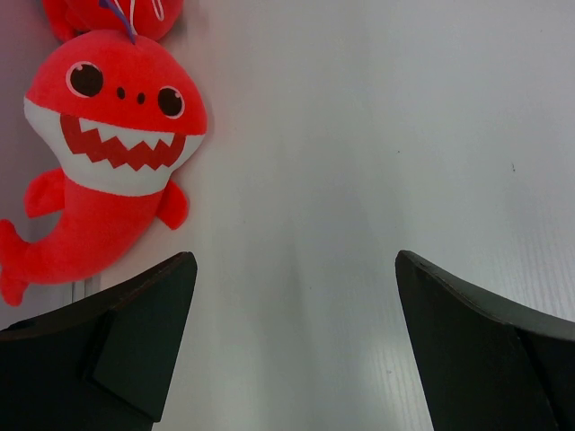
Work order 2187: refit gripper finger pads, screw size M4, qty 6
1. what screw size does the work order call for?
The work order calls for M4 screws.
2. How much further from the camera does pixel (17, 309) appear to be than pixel (483, 403)? [inches] Answer in JSON.
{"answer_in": 8.7}
3. what depth is pixel (211, 270) at
[inches] Answer in JSON.
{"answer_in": 11.3}
4. Does the red shark at (108, 153) sit beyond the 5 in mark from the camera? Answer in JSON.
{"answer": true}
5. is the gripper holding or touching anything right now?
No, the gripper is open with nothing between its fingers.
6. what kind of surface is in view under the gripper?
A plain, smooth light grey surface
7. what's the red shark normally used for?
Playing with or cuddling
